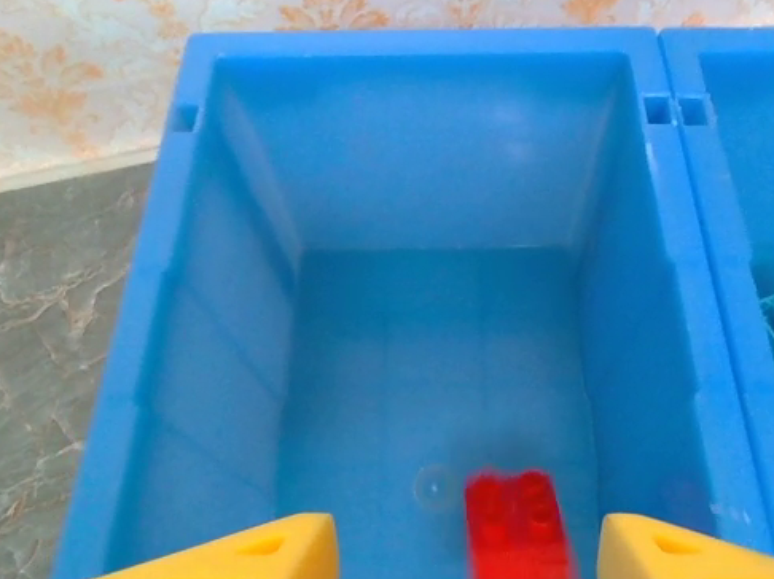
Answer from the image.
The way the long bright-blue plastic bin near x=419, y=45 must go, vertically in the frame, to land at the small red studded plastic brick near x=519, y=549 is down.
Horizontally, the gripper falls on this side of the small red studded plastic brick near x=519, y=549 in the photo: left
